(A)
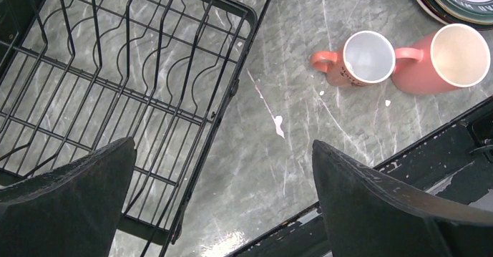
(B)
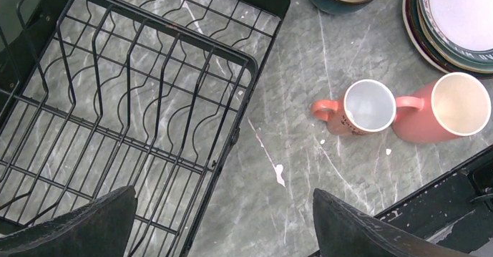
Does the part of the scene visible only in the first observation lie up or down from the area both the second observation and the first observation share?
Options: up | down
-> down
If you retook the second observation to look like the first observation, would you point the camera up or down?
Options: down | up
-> down
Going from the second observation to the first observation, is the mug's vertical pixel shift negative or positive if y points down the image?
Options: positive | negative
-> negative
